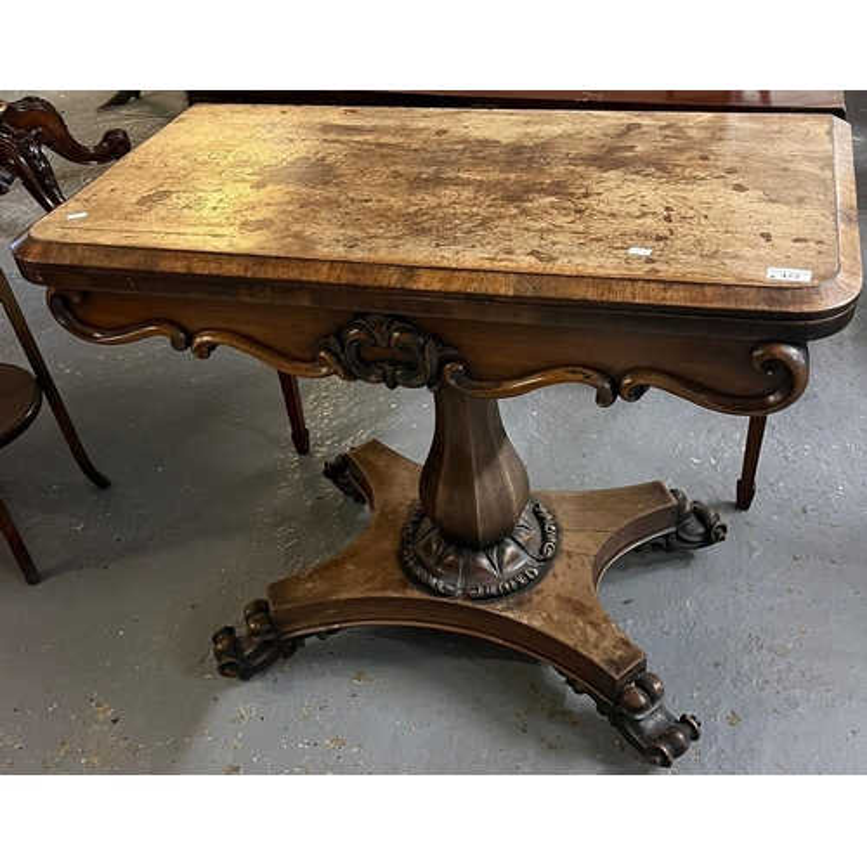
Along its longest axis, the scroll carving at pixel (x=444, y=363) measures 0.80 m.
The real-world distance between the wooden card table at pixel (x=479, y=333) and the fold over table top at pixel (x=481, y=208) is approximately 0.15 m.
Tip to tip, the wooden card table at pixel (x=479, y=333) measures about 0.87 m.
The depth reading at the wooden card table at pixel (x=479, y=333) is 1.35 m.
